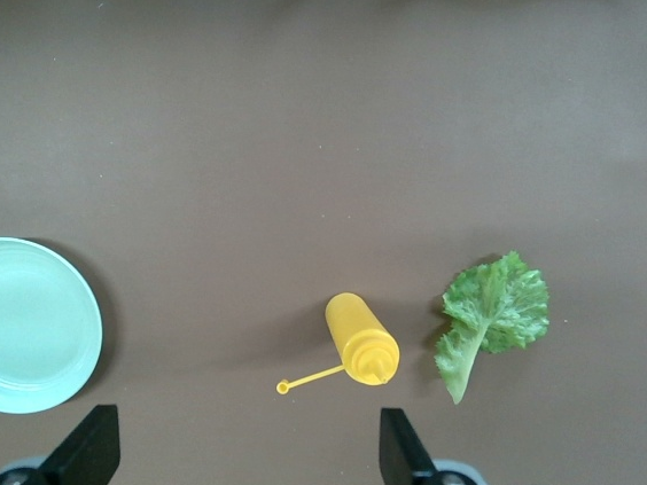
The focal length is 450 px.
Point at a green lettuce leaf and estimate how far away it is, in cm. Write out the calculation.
Pixel: (491, 312)
Edges: (434, 358), (540, 273)
Apparent size = sqrt((540 - 434)^2 + (358 - 273)^2) = 136 px
Real size ≈ 15.3 cm
Depth = focal length * real size / apparent size = 450 * 15.3 / 136 = 50.6 cm
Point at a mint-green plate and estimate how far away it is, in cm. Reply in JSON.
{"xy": [10, 323], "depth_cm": 50.0}
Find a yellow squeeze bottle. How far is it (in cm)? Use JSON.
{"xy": [363, 339], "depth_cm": 36.9}
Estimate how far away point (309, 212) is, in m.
0.49
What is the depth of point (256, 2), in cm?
45.9
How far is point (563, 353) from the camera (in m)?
0.52
